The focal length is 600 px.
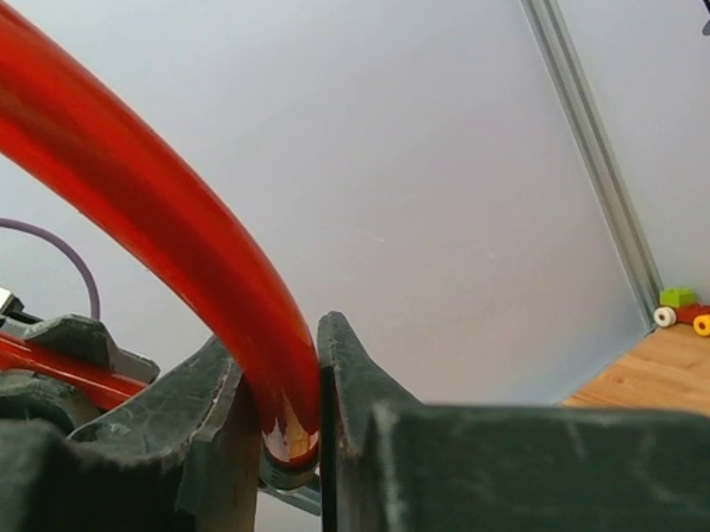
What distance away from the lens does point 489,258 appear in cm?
86.0

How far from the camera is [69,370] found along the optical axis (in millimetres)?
196

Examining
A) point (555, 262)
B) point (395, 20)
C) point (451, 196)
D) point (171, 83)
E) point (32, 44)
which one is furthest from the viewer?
point (555, 262)

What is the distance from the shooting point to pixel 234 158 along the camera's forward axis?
71.6 centimetres

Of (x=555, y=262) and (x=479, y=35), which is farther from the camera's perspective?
(x=555, y=262)

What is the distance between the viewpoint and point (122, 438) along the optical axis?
0.070m

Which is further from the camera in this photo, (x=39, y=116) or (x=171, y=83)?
(x=171, y=83)

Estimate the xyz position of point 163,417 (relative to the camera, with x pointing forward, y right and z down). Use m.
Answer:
(0.078, -0.025, 0.020)

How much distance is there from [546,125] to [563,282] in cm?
23.1

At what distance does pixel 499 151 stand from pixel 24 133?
2.735 feet

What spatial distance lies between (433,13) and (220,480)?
81.1 centimetres

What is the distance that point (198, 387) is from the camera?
91 mm

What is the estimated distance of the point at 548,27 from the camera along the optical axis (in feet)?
2.745

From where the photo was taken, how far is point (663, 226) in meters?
0.881

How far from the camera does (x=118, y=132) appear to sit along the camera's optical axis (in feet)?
0.218

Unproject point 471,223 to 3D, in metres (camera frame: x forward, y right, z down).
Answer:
(0.843, 0.160, -0.060)

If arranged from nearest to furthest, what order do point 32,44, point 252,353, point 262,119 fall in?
point 32,44 < point 252,353 < point 262,119

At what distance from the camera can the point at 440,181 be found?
0.820 meters

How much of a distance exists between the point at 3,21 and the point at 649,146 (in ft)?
2.921

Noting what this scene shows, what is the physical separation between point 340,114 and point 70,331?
60.8 centimetres

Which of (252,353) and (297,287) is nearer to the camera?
(252,353)

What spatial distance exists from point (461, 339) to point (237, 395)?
0.788m

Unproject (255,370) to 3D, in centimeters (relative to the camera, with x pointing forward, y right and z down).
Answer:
(9.3, -1.6, 1.6)
